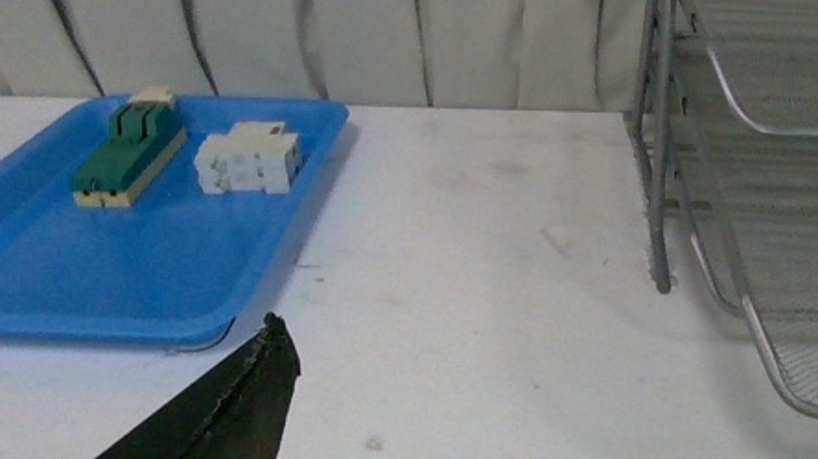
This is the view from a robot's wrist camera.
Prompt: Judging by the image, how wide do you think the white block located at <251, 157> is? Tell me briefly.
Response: Around 8.6 cm across.

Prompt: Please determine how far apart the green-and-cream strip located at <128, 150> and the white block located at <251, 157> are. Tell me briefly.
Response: approx 11.7 cm

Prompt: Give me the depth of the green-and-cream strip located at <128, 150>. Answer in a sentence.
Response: It's about 62.4 cm away.

